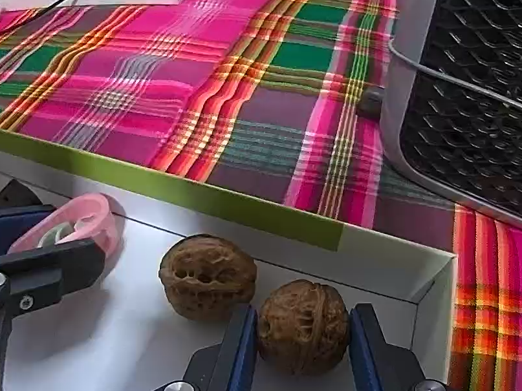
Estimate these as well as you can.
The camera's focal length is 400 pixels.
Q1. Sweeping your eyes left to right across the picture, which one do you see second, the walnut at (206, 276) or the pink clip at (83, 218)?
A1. The walnut.

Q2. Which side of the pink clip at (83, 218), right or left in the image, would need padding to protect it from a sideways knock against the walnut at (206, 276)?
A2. Right.

